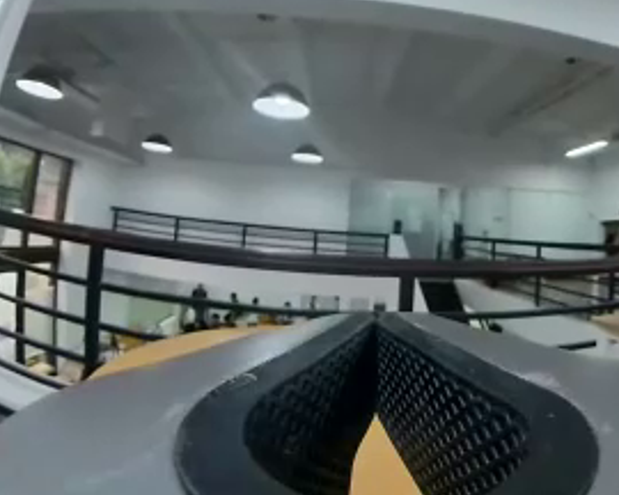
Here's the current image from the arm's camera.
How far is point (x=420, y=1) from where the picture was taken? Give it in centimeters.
124.0 cm.
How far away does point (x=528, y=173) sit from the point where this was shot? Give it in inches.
242.0 in.
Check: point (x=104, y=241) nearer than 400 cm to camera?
Yes.
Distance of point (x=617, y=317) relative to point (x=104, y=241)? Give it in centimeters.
224.1 cm.
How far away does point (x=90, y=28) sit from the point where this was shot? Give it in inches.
146.2 in.
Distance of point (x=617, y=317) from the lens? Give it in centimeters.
122.6 cm.
